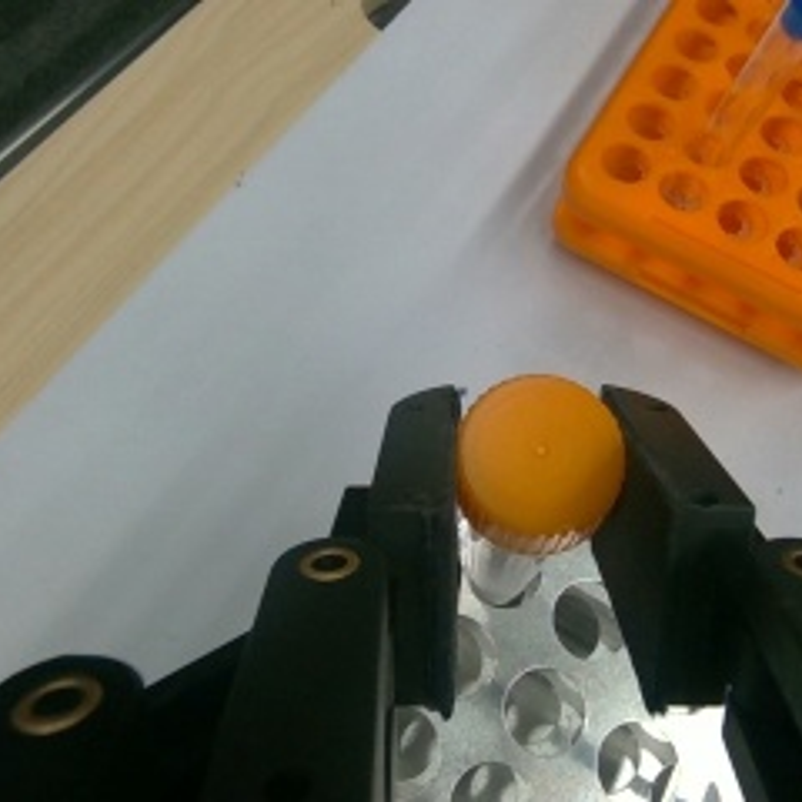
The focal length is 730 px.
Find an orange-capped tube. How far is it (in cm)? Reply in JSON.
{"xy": [539, 479], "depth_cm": 8.3}
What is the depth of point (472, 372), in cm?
27.4
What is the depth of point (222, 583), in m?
0.24
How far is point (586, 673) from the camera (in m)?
0.17
